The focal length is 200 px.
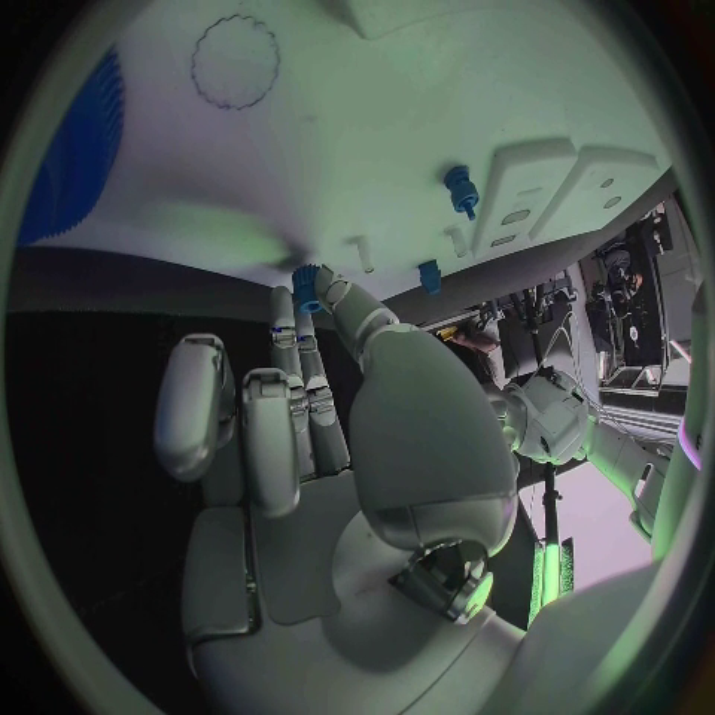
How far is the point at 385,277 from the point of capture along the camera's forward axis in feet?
0.65

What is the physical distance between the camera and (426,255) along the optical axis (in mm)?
168

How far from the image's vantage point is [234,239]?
0.09 metres

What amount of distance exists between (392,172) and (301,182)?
0.04 meters

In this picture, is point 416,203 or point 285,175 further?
point 416,203

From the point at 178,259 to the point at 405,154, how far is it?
0.12 meters

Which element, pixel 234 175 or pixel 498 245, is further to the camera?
pixel 498 245

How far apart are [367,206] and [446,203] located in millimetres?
51

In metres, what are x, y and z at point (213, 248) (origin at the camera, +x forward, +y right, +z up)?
(0.086, -0.073, 0.046)

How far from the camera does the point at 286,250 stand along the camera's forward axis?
11.3 centimetres

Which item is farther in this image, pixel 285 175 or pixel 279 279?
pixel 279 279

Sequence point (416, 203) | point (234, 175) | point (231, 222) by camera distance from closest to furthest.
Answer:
point (234, 175) → point (231, 222) → point (416, 203)

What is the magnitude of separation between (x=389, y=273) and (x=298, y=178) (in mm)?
136

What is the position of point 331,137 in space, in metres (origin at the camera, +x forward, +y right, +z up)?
(0.055, -0.007, 0.062)

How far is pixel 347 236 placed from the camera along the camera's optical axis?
0.12 m

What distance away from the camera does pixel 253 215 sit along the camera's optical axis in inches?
3.06

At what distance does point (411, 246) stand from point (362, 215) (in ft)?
0.21

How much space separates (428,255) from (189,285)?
19.8 centimetres

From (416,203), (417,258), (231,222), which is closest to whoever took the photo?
(231,222)

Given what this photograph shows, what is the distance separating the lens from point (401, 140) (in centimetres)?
6.0

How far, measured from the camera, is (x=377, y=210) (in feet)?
0.33

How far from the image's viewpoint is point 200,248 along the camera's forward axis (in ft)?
0.27

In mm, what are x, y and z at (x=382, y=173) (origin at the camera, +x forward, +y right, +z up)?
(75, 14, 66)
